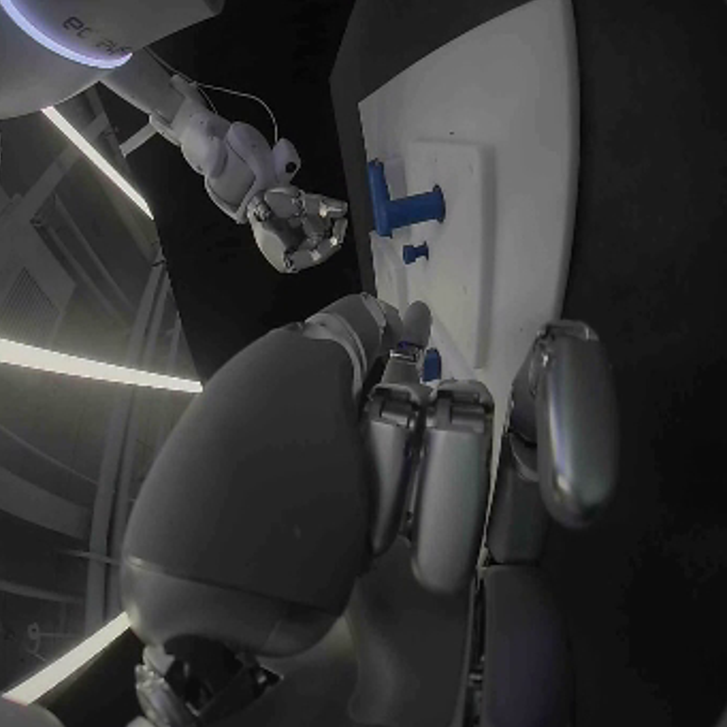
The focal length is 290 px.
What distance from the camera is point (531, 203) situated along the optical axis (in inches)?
4.03

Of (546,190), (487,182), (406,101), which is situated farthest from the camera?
(406,101)

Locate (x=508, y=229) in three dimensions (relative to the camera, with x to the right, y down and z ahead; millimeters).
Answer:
(69, -49, 123)

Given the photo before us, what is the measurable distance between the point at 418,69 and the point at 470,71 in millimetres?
65

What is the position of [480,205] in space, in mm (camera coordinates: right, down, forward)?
(58, -60, 128)

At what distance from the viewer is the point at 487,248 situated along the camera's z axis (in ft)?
0.45

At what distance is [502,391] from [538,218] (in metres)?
0.08

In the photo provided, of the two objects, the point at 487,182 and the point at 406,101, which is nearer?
the point at 487,182

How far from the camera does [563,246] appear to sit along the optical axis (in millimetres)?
92

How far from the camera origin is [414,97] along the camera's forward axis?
6.97 inches

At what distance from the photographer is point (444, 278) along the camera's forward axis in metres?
0.20

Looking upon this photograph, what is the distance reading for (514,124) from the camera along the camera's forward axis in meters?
0.10

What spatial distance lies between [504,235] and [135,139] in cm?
154.5

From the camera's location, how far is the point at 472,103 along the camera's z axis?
0.12m

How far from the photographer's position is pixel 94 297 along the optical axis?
2345mm

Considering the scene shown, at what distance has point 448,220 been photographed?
0.17 metres

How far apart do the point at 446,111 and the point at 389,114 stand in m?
0.12

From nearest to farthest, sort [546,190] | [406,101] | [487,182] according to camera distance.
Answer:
[546,190] → [487,182] → [406,101]

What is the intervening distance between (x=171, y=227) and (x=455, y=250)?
1598mm

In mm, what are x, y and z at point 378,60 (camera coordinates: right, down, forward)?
(24, -252, 240)

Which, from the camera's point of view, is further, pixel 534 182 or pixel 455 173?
pixel 455 173

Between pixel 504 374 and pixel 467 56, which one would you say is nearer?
pixel 467 56

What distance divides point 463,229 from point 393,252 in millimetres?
190
